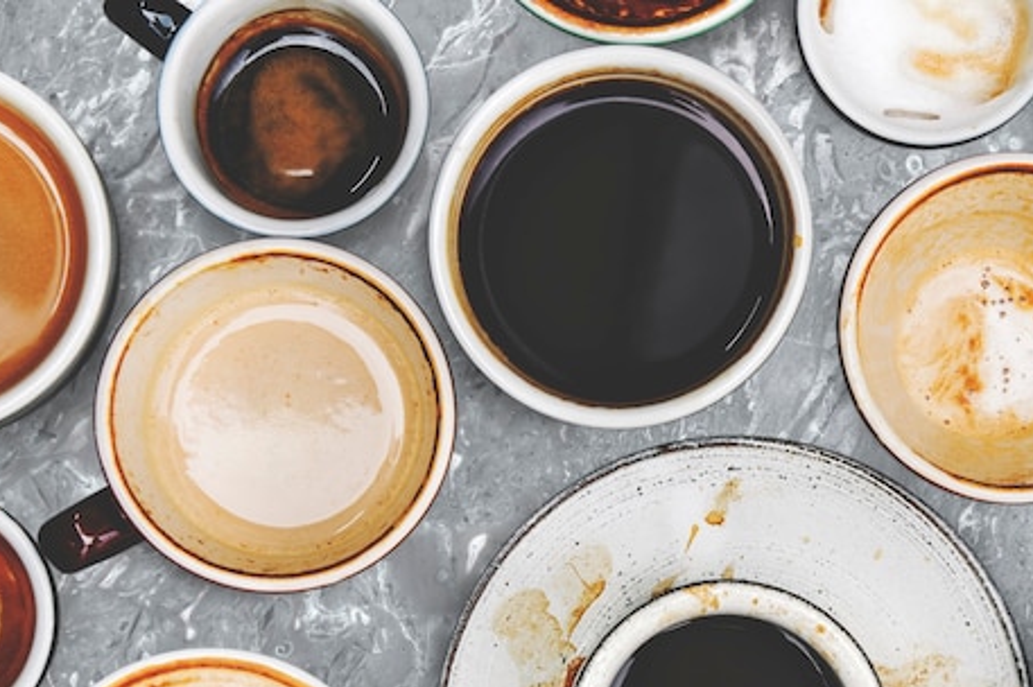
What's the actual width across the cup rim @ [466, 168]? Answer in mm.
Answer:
It's about 96 mm across.
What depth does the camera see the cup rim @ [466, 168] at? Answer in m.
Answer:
0.471 m, roughly.
